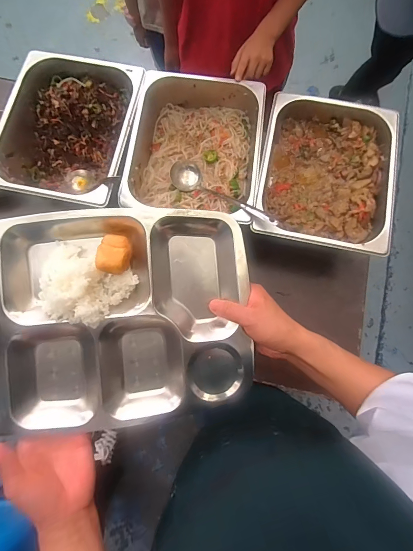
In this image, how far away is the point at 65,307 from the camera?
371mm

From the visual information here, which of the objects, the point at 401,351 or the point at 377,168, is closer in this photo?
the point at 377,168

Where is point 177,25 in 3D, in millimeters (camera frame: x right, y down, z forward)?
(-77, -672, 800)

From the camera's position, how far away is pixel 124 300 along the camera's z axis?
40.9cm

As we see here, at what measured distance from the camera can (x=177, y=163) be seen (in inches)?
26.81

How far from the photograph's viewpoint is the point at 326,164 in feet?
2.189

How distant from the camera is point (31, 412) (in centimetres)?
39.9

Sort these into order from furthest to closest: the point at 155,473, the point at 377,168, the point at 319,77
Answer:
the point at 319,77 > the point at 155,473 > the point at 377,168

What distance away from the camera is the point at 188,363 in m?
0.400

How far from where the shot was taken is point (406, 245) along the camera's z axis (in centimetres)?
144.0

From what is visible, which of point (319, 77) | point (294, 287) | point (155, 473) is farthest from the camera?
point (319, 77)

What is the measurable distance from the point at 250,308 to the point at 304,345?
80 millimetres

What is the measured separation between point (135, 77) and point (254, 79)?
26.2 cm

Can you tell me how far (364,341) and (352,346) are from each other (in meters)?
0.772

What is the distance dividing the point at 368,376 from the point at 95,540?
14.34 inches

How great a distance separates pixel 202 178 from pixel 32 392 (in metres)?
0.517

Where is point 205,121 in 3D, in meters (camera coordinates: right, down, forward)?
(-0.001, -0.362, 0.713)

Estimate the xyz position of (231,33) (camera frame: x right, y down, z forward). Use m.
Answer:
(0.060, -0.571, 0.701)

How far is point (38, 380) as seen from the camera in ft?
1.339

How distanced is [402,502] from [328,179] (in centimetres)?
58.8

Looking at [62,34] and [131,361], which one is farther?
[62,34]

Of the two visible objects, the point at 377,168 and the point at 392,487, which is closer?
the point at 392,487

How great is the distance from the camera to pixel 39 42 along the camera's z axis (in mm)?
1683
